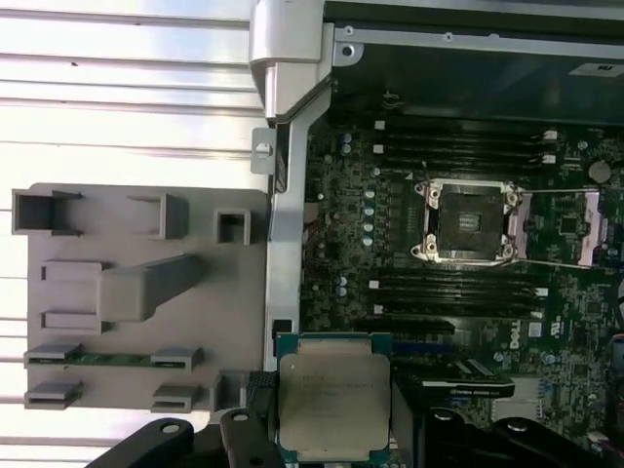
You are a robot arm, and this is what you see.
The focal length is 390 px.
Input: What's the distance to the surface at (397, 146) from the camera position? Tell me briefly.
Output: Along the camera's viewing axis, the surface at (397, 146) is 343mm out.
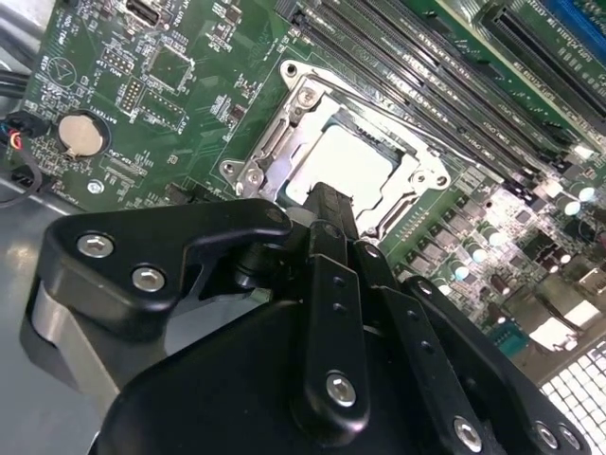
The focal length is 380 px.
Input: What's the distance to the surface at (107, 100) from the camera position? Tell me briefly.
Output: Along the camera's viewing axis, the surface at (107, 100) is 176mm out.
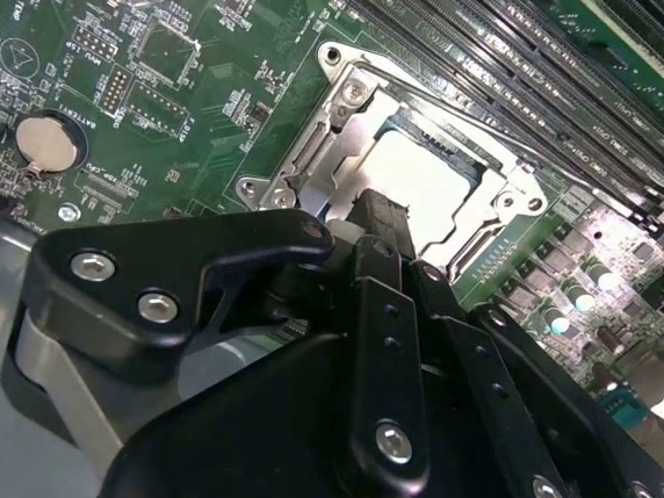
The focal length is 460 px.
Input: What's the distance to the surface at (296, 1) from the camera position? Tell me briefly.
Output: Along the camera's viewing axis, the surface at (296, 1) is 146mm out.
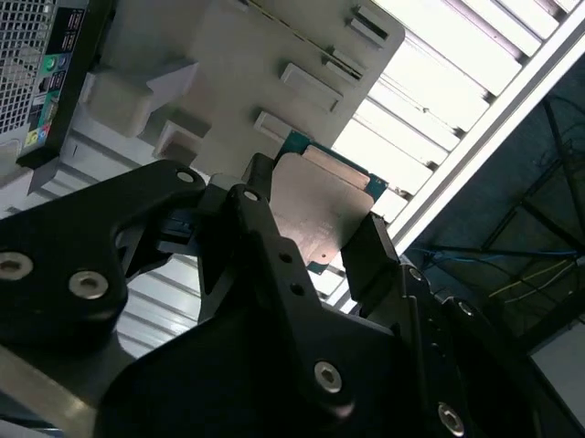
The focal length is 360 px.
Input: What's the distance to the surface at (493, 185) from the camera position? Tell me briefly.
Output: Along the camera's viewing axis, the surface at (493, 185) is 1248mm out.
